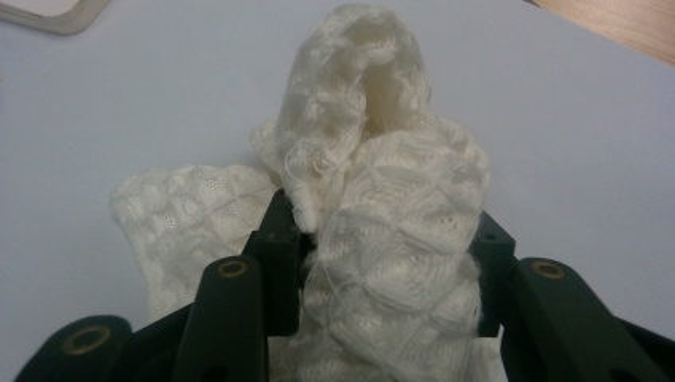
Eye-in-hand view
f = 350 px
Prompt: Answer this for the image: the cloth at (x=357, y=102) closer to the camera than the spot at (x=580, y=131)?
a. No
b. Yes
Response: b

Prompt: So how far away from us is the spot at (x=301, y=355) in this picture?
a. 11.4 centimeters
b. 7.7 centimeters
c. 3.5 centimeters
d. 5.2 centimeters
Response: b

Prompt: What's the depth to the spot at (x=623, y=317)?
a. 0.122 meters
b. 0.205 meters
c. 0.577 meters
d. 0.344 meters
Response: a

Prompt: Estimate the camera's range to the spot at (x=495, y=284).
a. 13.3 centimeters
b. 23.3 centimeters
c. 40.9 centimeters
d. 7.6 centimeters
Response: d

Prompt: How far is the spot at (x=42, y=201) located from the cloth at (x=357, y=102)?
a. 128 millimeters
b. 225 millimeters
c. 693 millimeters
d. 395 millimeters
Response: a

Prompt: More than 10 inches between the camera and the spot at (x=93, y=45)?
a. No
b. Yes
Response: a

